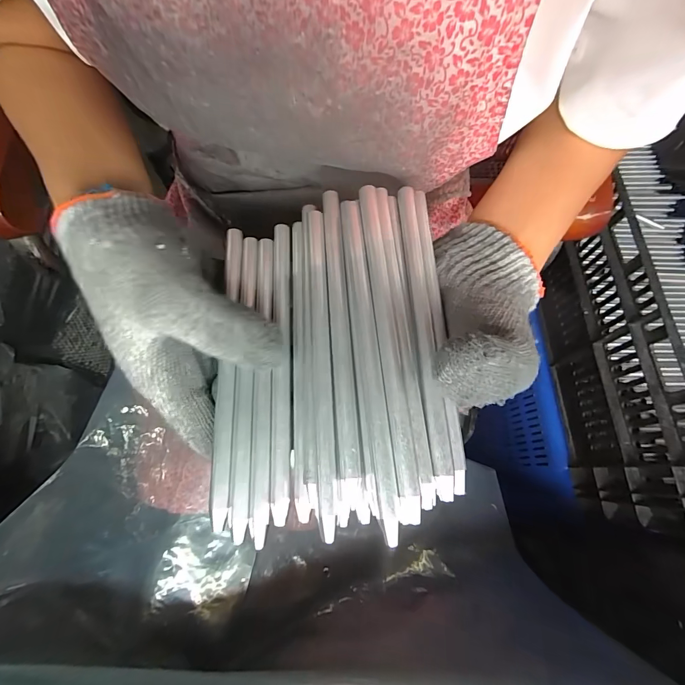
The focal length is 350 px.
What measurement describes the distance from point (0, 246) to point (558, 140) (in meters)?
0.911

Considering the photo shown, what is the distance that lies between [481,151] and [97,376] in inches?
40.48

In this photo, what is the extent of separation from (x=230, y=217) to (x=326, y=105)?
16.3 cm

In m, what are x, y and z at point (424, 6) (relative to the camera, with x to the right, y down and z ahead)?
(0.032, -0.132, 0.138)

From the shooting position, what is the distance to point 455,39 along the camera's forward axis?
0.489ft

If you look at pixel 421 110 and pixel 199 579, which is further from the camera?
pixel 199 579

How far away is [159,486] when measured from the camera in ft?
0.930

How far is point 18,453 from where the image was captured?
0.629 m

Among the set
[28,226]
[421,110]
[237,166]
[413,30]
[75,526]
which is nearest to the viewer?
[413,30]

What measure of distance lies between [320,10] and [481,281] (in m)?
0.134

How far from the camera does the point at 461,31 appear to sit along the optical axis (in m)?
0.147

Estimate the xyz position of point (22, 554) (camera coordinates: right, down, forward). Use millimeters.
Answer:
(-241, 160, 265)

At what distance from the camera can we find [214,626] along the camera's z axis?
253mm

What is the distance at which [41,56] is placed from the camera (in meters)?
0.225

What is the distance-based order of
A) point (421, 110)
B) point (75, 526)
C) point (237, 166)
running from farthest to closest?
1. point (75, 526)
2. point (237, 166)
3. point (421, 110)

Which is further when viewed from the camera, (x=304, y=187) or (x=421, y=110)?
(x=304, y=187)

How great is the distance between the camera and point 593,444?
1.506 ft

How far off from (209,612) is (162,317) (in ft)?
0.762

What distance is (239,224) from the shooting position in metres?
0.313

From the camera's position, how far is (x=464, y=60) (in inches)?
6.09

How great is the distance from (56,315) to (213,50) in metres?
0.876

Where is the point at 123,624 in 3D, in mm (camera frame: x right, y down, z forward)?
(-153, 198, 246)

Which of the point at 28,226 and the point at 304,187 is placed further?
the point at 28,226
